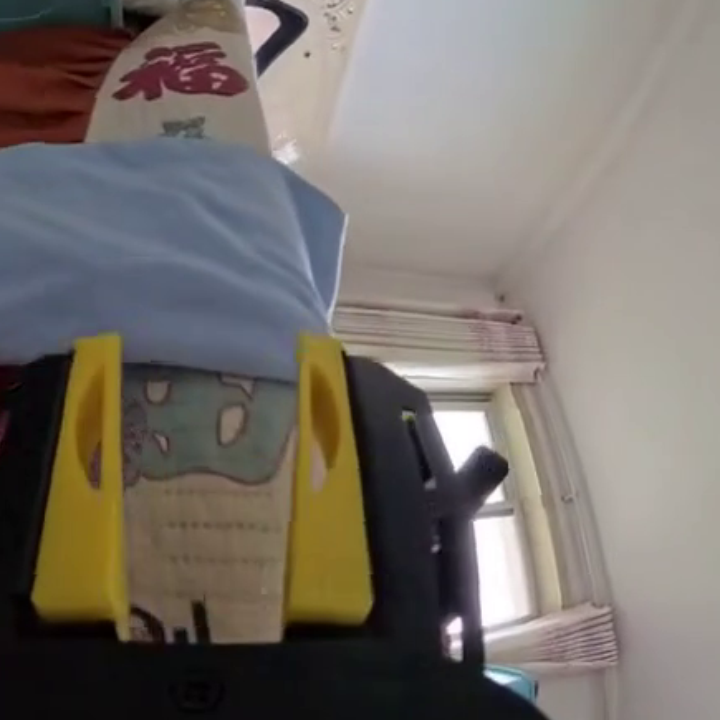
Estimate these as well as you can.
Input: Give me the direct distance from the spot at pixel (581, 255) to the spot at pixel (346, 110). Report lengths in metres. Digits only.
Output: 1.77
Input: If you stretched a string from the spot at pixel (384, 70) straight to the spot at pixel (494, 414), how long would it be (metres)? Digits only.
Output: 2.38
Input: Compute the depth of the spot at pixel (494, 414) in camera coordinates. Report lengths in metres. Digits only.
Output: 3.42
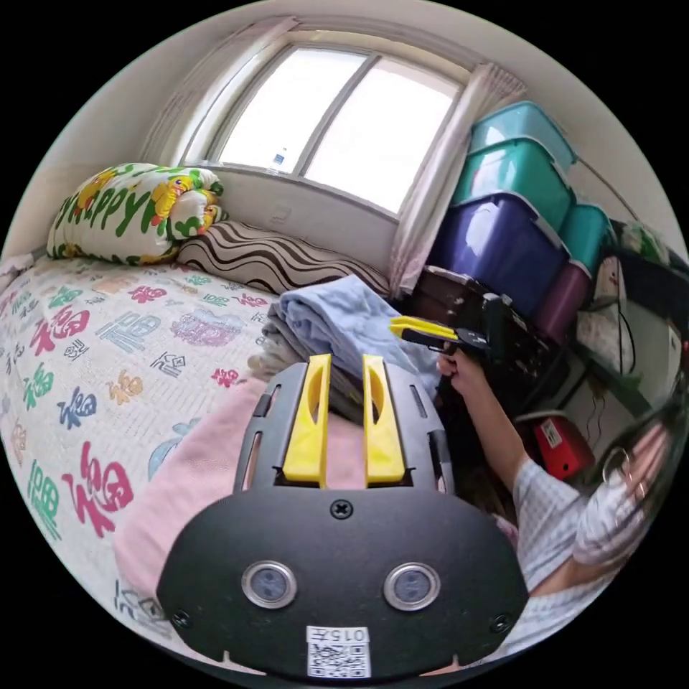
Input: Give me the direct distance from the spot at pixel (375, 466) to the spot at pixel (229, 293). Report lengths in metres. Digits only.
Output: 0.80
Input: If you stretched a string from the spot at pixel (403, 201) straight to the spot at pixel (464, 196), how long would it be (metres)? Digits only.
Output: 0.48
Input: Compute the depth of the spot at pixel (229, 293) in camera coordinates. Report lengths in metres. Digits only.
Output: 0.67
